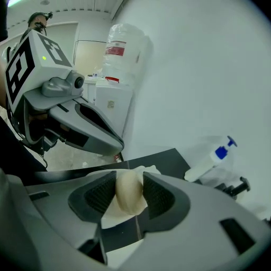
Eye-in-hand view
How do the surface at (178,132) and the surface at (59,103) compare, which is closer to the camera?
surface at (59,103)
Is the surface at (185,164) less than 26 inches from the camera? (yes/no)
yes
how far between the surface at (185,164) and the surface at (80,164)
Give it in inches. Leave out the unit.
47.3
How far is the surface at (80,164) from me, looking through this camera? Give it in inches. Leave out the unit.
36.8
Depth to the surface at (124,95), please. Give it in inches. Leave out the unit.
23.1
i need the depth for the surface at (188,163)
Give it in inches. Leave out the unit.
10.9
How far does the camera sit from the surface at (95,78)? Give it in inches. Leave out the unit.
42.8
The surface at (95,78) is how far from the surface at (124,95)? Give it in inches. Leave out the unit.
40.1
